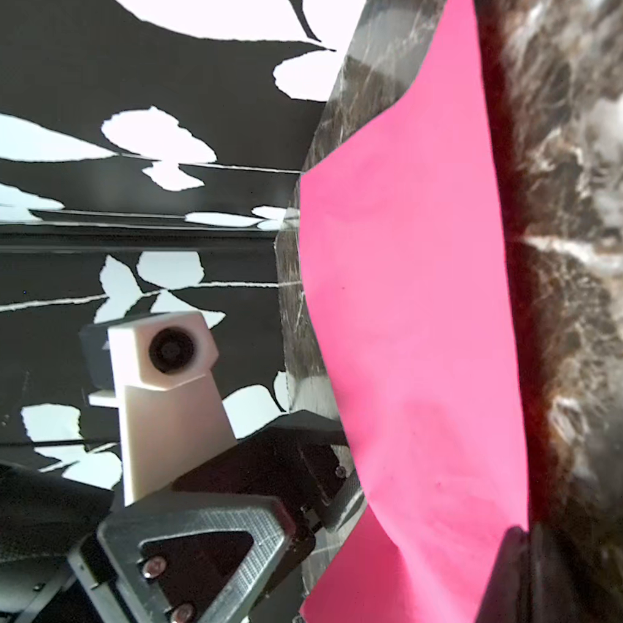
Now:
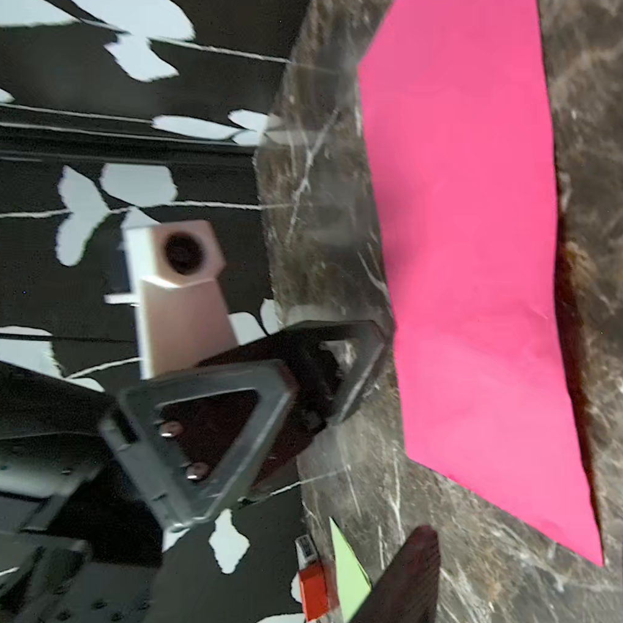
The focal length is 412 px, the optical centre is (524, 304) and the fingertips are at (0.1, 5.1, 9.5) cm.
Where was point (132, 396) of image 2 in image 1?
[110, 532]
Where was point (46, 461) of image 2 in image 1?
[15, 575]
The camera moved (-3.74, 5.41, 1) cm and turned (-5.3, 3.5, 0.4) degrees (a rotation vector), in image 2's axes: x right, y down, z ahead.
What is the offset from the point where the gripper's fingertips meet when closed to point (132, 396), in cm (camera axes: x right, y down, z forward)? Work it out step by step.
Match in image 1: (110, 532)
Lens distortion: small, but non-square pixels can throw off triangulation
Depth by eye ~ 17.5 cm
Right of the camera ~ -16.7 cm
Down from the camera ~ 3.6 cm
Offset = (right, down, depth) - fingertips = (-16.7, 3.6, 17.5) - (0.1, 5.1, 9.5) = (-16.8, -1.5, 8.0) cm
Between the fingers? no
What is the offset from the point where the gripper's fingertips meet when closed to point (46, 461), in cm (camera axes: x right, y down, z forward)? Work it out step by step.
Match in image 1: (15, 575)
Lens distortion: small, but non-square pixels can throw off triangulation
Depth by eye ~ 20.7 cm
Right of the camera ~ -24.1 cm
Down from the camera ~ 7.3 cm
Offset = (right, down, depth) - fingertips = (-24.1, 7.3, 20.7) - (0.1, 5.1, 9.5) = (-24.2, 2.2, 11.2) cm
Between the fingers? no
